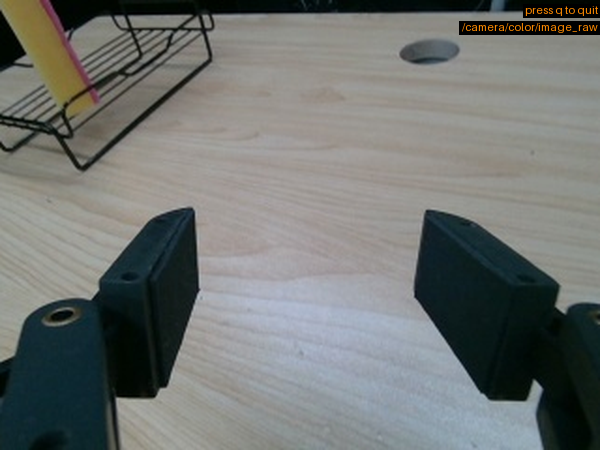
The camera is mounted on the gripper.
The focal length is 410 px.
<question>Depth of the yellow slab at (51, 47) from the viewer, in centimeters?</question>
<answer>28.1</answer>
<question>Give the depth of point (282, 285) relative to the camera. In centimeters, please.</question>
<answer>21.3</answer>
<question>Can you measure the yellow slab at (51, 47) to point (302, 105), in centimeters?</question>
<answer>19.2</answer>
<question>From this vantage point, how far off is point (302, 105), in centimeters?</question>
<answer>33.7</answer>
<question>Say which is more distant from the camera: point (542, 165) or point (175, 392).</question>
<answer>point (542, 165)</answer>
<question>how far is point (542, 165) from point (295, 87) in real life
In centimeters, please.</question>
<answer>20.6</answer>
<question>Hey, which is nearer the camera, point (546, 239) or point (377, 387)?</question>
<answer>point (377, 387)</answer>
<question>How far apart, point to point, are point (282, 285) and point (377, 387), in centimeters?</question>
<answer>6.9</answer>
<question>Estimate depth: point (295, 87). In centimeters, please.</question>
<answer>36.1</answer>
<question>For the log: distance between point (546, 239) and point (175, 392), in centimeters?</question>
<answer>19.5</answer>
